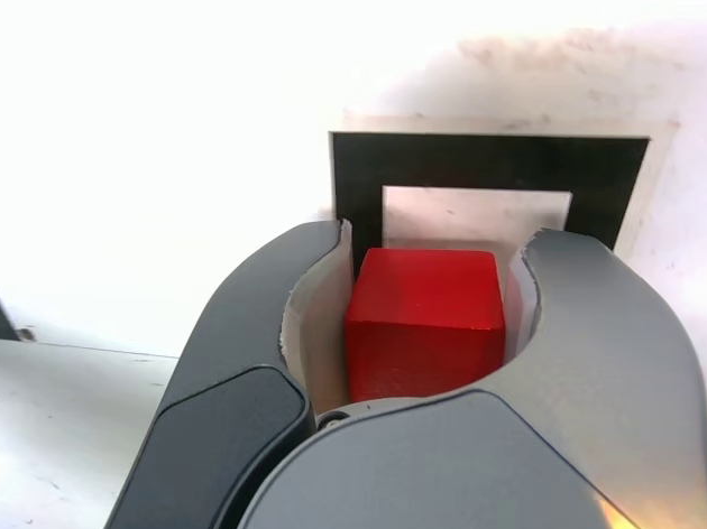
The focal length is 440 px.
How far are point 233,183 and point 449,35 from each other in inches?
3.35

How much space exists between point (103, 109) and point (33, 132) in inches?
1.30

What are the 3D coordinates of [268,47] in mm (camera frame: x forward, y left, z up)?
(131, 25, 65)

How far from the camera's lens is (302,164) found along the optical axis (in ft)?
0.49

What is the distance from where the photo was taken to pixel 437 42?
12.4 centimetres

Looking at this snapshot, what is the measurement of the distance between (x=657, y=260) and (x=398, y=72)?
10.7cm

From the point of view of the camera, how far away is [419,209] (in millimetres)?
151

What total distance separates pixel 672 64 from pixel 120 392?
26.9cm

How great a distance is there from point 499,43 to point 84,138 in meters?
0.14

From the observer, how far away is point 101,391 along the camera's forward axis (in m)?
0.23

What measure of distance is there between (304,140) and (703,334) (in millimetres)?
160

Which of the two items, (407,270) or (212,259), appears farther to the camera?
(212,259)

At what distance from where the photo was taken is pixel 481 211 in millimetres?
148

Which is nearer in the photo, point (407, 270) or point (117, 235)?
point (407, 270)

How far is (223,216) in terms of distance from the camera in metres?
0.16

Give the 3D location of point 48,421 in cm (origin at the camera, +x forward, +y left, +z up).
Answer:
(25.8, 18.3, -9.5)

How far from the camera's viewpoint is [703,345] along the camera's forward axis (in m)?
0.16

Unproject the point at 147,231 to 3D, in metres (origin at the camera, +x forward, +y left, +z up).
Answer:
(0.173, 0.082, 0.013)

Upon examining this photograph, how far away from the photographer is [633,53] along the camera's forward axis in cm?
11.8

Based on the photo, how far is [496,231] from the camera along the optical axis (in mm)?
151

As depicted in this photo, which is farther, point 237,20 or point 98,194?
point 98,194

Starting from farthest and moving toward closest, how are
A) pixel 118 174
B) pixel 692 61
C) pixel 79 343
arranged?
pixel 79 343 → pixel 118 174 → pixel 692 61

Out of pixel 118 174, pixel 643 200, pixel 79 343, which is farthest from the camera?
pixel 79 343
